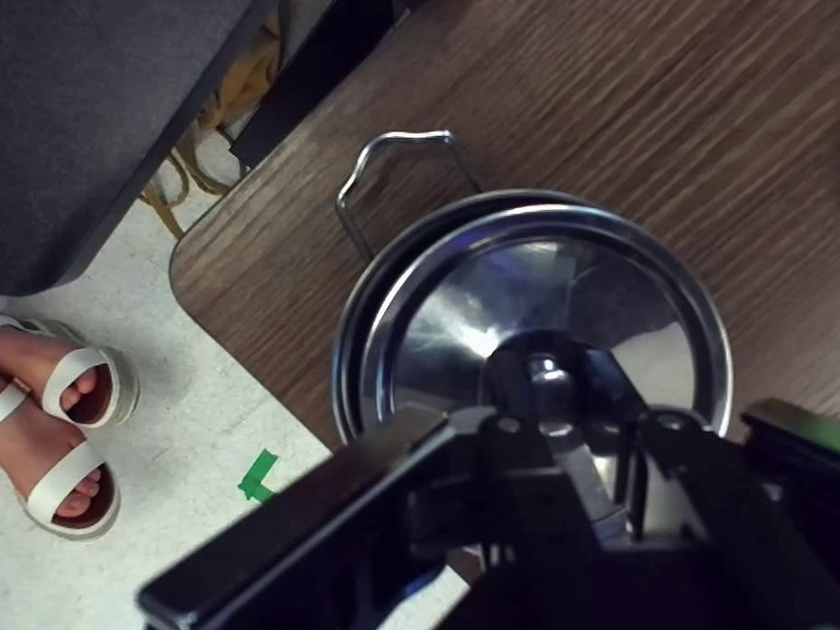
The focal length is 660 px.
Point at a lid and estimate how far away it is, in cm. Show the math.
Location: (545, 267)
Opposite edges: (374, 317), (718, 320)
Apparent size = √((718 − 374)² + (320 − 317)²) = 344 px
True size ≈ 9.4 cm
Depth = focal length × true size / apparent size = 660 × 9.4 / 344 = 18.0 cm
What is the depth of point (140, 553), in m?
0.96
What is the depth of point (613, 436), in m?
0.14
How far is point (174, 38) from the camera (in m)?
0.17
